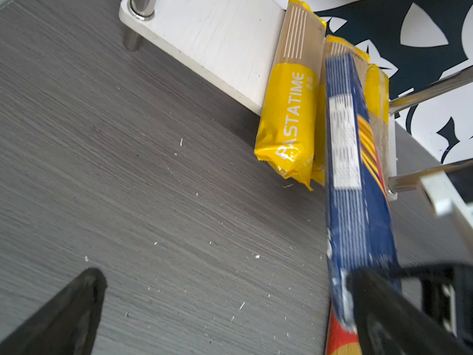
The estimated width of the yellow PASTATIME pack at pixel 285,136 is 0.064 meters.
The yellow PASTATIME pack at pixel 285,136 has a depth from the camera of 0.295 meters.
